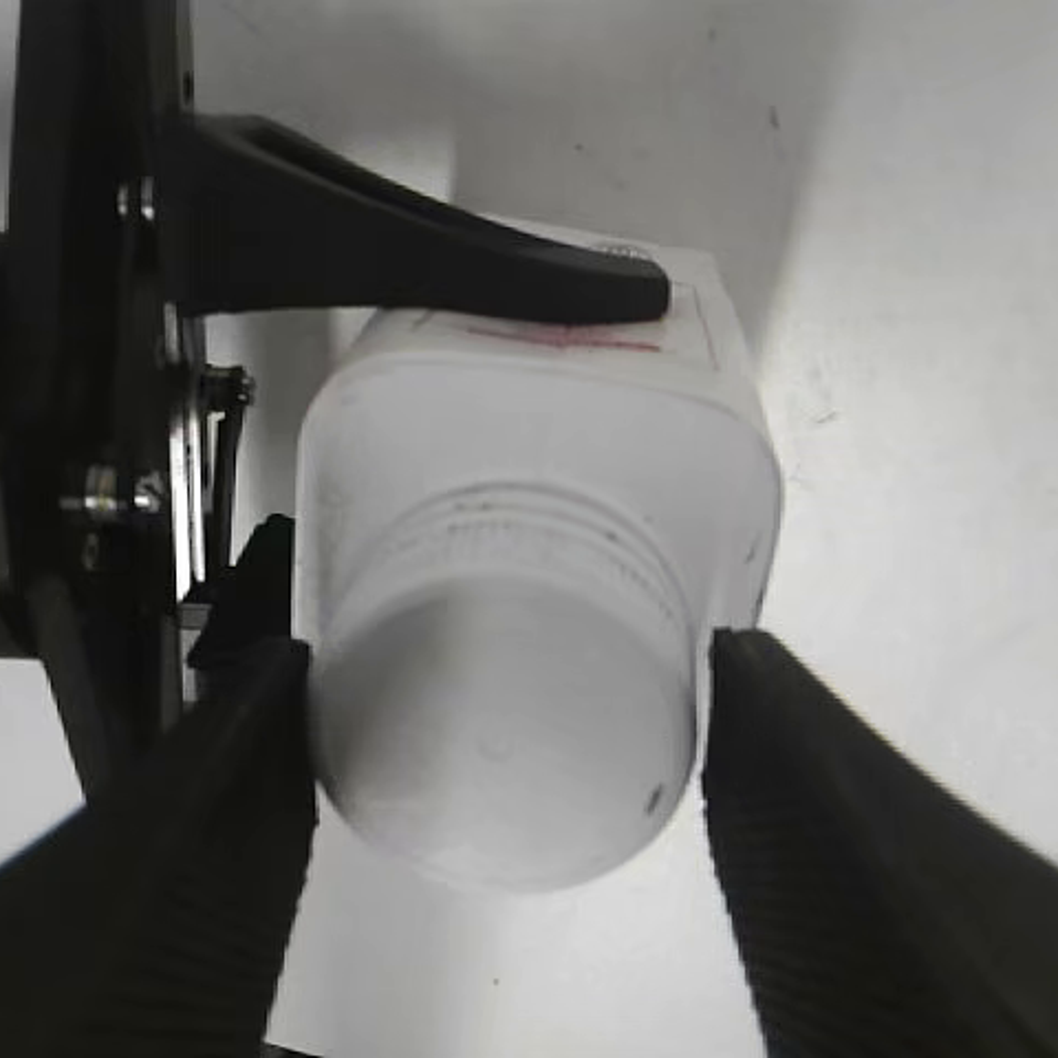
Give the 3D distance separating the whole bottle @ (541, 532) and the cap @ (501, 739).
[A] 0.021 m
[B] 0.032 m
[A] 0.021 m
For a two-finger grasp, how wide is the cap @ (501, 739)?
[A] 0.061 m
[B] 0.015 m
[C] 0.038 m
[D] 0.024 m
[C] 0.038 m
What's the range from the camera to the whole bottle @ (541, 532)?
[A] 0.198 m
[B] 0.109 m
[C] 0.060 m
[B] 0.109 m
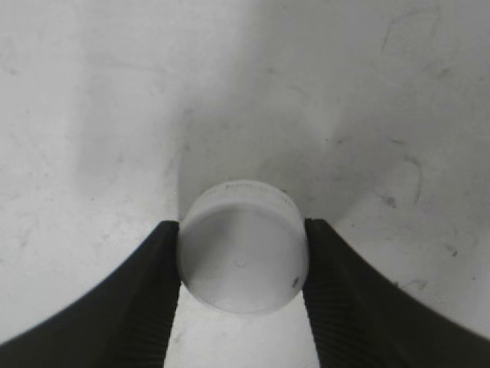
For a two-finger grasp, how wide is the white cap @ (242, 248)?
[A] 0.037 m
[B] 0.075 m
[A] 0.037 m
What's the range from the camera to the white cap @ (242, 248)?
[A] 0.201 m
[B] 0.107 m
[B] 0.107 m
